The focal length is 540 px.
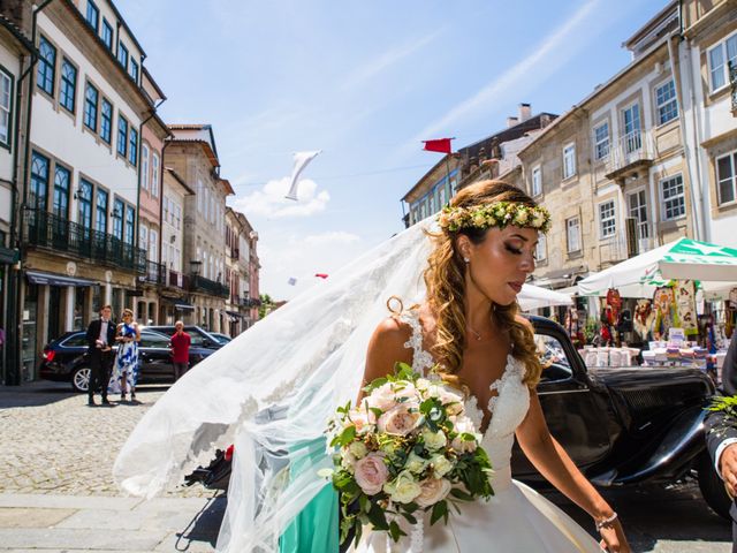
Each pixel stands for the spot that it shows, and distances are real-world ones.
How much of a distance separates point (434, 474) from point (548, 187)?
89.6ft

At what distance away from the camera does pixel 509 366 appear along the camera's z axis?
2.04 meters

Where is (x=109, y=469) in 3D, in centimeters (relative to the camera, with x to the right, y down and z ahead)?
(-293, 218, 611)

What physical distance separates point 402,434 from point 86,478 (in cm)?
551

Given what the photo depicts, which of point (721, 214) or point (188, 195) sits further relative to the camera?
point (188, 195)

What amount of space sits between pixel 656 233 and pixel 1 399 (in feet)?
66.0

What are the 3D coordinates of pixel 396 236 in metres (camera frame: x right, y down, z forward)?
(0.15, -0.21, 2.80)

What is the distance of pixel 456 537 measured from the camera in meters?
1.66

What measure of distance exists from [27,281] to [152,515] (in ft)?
46.9

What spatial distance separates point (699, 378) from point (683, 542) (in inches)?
70.7

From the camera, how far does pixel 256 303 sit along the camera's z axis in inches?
2886

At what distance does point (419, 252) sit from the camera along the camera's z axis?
2678mm

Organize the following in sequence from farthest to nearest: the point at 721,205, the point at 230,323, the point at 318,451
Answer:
the point at 230,323, the point at 721,205, the point at 318,451

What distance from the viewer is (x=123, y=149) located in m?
24.8

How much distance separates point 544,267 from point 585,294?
17.6 meters

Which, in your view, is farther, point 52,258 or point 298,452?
point 52,258

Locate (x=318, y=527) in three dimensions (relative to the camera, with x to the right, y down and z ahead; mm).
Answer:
(-228, 1138, 2451)

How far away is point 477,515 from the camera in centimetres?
174

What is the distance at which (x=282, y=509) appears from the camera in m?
2.25

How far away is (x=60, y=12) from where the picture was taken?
60.4 ft

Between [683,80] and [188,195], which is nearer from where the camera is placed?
[683,80]

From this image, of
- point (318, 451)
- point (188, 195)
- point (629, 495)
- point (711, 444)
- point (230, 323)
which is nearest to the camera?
point (711, 444)

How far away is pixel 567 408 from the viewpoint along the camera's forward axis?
15.6 ft
